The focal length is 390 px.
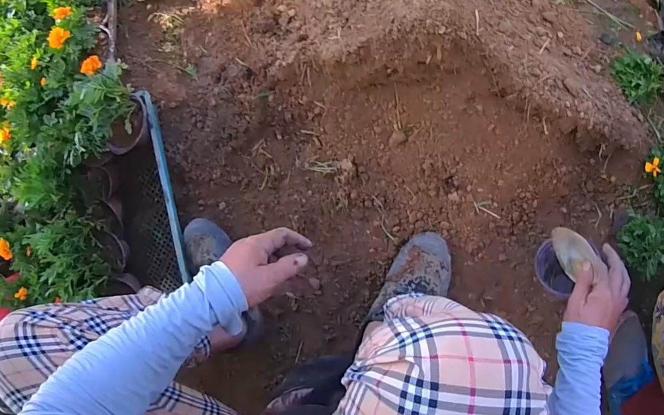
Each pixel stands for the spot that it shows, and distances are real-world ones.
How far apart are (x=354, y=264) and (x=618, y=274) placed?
411mm

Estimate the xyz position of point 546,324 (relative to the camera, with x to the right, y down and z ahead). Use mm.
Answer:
(379, 194, 575)

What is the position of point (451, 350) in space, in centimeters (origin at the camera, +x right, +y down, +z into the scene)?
(7.2, 8.3, 21.0)

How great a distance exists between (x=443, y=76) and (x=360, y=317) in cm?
40.7

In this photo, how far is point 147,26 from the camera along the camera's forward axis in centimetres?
67.5

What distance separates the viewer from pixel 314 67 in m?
0.54

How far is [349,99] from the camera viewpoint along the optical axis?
0.56 m

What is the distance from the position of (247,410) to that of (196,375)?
0.13 metres

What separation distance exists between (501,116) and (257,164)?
15.66 inches

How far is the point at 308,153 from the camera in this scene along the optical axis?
62.8cm

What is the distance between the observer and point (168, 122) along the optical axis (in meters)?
0.69

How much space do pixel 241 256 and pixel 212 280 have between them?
39 mm

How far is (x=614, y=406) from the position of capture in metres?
0.51

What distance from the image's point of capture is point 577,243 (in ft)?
1.39

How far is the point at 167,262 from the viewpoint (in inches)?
26.40

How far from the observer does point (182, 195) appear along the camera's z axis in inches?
26.80

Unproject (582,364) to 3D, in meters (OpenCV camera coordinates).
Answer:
(0.296, 0.171, 0.350)

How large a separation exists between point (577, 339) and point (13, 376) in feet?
2.04
